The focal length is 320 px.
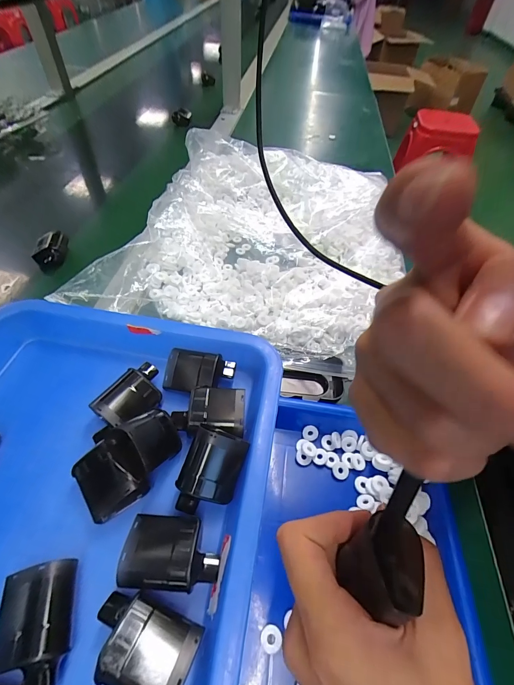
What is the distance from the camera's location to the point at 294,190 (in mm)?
510

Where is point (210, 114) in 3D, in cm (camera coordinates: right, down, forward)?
(-15.3, -74.8, 106.0)

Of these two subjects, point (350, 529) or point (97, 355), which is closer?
point (350, 529)

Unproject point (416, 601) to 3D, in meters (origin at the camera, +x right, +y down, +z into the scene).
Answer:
(0.060, 0.098, 0.123)

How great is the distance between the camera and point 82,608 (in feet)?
0.61

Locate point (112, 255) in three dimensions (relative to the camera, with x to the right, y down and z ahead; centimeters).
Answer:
(-16.1, -9.7, 36.0)

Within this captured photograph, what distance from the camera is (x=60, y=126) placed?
75.7 centimetres

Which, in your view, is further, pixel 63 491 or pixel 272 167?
pixel 272 167

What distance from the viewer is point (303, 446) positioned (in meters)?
0.28

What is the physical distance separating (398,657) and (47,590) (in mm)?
173

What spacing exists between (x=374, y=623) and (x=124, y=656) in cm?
11.8

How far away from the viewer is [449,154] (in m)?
1.71

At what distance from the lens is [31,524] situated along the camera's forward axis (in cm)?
21.0

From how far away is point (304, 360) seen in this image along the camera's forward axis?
0.969 feet

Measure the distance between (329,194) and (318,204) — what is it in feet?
0.10

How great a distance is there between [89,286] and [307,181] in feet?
1.21

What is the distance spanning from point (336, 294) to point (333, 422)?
0.529 ft

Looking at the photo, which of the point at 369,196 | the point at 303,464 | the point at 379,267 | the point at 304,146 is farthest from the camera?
the point at 304,146

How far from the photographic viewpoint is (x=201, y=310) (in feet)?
1.20

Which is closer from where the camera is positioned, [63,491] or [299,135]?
[63,491]

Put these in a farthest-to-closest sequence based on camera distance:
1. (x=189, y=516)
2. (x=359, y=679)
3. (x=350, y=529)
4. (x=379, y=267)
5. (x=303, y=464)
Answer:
(x=379, y=267) → (x=303, y=464) → (x=189, y=516) → (x=350, y=529) → (x=359, y=679)

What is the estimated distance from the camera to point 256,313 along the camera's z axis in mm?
366

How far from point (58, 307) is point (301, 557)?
0.28 meters
